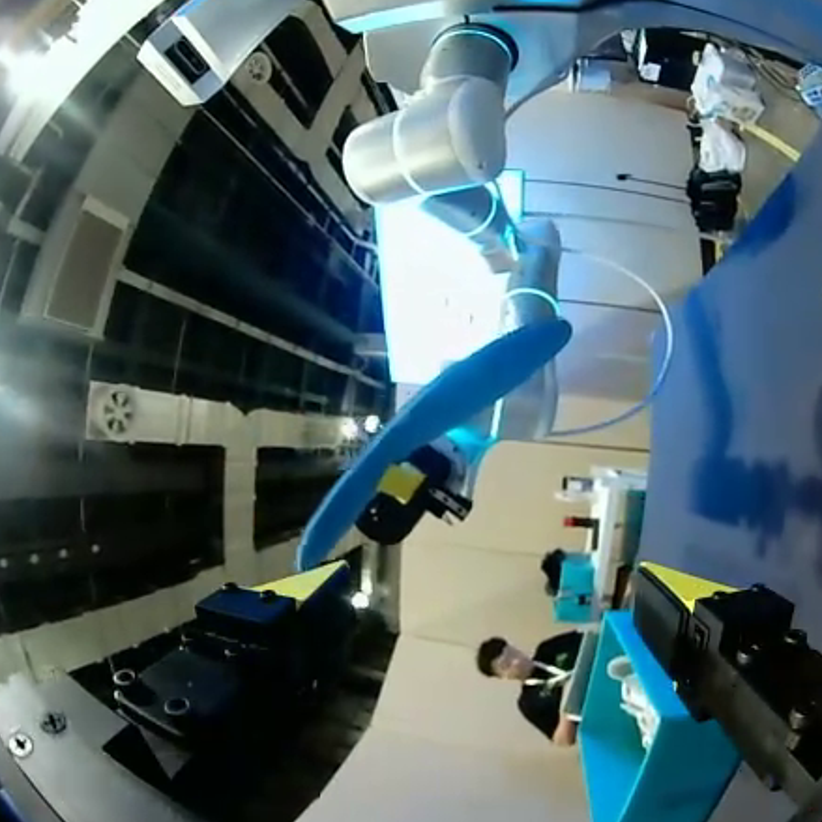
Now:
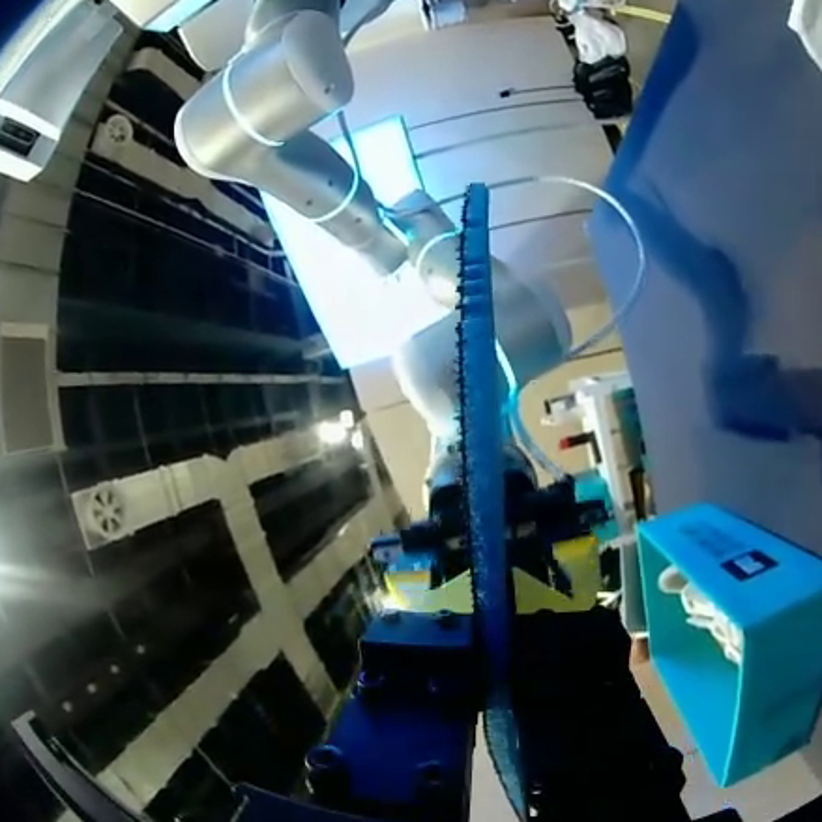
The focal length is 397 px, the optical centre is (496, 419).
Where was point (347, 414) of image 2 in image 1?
[373, 419]
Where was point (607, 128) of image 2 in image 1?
[704, 242]
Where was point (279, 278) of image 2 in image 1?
[357, 267]
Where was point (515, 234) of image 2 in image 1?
[590, 315]
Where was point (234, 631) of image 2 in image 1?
[191, 573]
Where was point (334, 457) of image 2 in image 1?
[346, 454]
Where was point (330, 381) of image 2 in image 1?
[370, 382]
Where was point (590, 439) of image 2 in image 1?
[593, 525]
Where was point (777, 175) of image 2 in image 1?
[817, 357]
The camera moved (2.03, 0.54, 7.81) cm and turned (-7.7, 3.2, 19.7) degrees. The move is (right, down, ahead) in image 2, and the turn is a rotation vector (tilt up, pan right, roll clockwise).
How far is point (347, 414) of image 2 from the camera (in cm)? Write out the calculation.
In image 1: (373, 419)
Lens distortion: small
Without the rotation = (373, 419) rotated by (7.7, -3.2, -19.7) degrees = (347, 412)
Shift in y = 412 − 414 = -2 px, too small to triangulate
Depth by eye ≈ 616.3 cm
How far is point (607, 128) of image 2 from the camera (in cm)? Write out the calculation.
In image 1: (704, 242)
Lens distortion: too large to triangulate
Depth by eye ≈ 180.6 cm
